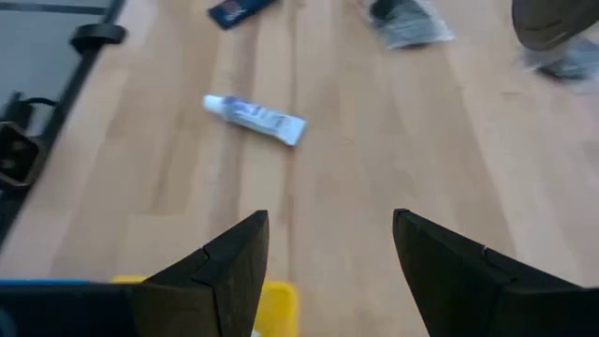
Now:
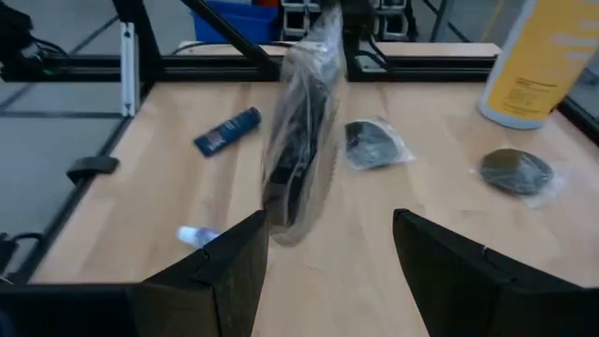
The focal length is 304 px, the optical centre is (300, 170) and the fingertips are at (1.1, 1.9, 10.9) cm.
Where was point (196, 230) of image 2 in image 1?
[222, 99]
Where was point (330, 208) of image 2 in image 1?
[364, 89]
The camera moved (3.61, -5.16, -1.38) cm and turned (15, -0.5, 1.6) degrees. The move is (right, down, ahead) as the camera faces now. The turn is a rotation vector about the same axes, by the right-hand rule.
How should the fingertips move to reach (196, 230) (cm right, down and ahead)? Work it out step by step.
Same point in image 1: (222, 99)
Lens distortion: small
Without the rotation = (222, 99) rotated by (-15, 0.5, -1.6) degrees = (226, 182)
Disparity in y = 182 - 230 = -48 px
Pixels from centre = 182 - 170 = 12 px
Depth = (focal length * move down - pixels from centre * move ahead) / disparity = (304 * (-5.16) - 12 * (-1.38)) / (-48) = (-1568.64 - (-16.56)) / (-48) = -1552.08 / (-48) = 32.3 cm
Right of the camera = (x - centre x) * depth / focal length = (196 - 300) * 32.3 / 304 = -11.0 cm
Down from the camera = (y - centre y) * depth / focal length = (230 - 170) * 32.3 / 304 = 6.4 cm
Offset = (right, down, depth) - fingertips = (-11.0, 6.4, 32.3) - (1.1, 1.9, 10.9) = (-12.1, 4.5, 21.4) cm
Is that point where the fingertips would close? no
